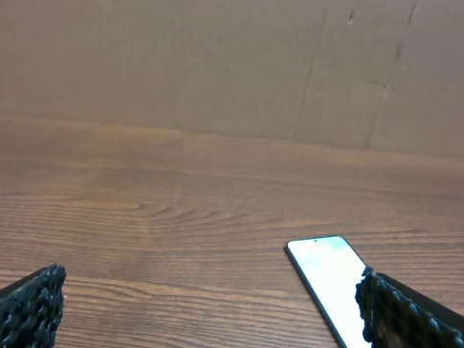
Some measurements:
The arm's lateral step to align the jaws with the phone located at (329, 265) is 12.0 centimeters to the right.
Looking down the gripper's axis, the fingertips are behind the phone located at (329, 265) by 18.3 centimeters.
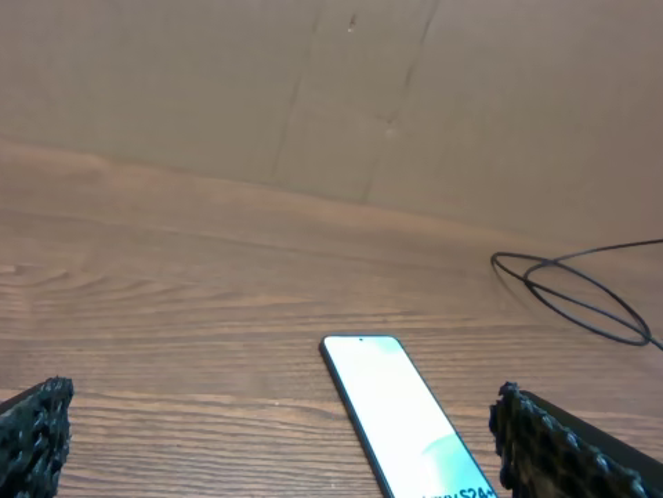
The arm's lateral step to align the jaws with the phone located at (423, 464) is 8.8 centimeters to the right.
Looking down the gripper's axis, the fingertips are behind the phone located at (423, 464) by 12.8 centimeters.
